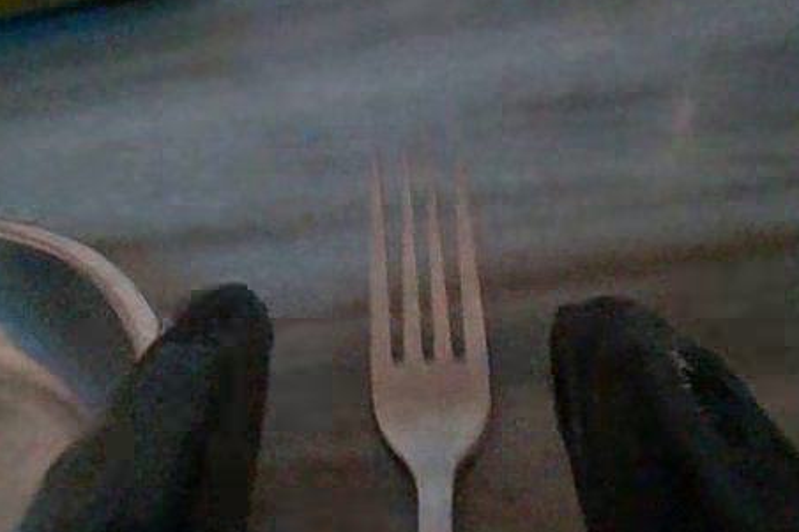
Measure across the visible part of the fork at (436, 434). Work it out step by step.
True size: about 1.6 cm
Endpoints: (384, 438), (481, 432)
Size in pixels = sqrt((481 - 384)^2 + (438 - 432)^2) = 97 px
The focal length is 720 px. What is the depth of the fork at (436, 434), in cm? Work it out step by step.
Depth = focal length * true size / size in pixels = 720 * 1.6 / 97 = 11.9 cm
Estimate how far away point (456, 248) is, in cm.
15.3
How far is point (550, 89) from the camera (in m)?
0.19
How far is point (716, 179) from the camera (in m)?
0.15
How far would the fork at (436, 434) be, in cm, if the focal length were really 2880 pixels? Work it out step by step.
Depth = focal length * true size / size in pixels = 2880 * 1.6 / 97 = 47.5 cm
